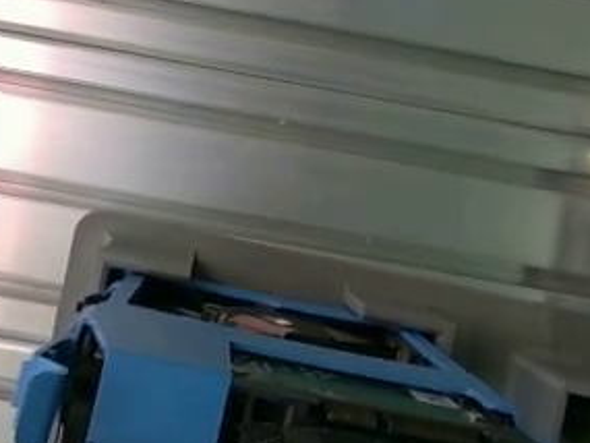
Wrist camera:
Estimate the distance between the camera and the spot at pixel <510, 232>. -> From the lens, the spot at pixel <510, 232> is about 33.7 centimetres away.
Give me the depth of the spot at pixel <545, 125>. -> The photo places the spot at pixel <545, 125> at a depth of 33.5 centimetres.
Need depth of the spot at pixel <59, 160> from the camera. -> Seen from the camera, the spot at pixel <59, 160> lies at a depth of 31.7 centimetres.
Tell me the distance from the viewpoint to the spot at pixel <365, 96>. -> The z-distance from the camera to the spot at pixel <365, 96> is 32.7 centimetres.
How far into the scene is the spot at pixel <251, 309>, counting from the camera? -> Relative to the camera, the spot at pixel <251, 309> sits at a depth of 27.8 centimetres.
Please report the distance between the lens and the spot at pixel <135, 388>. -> In this image, the depth of the spot at pixel <135, 388> is roughly 16.7 centimetres.
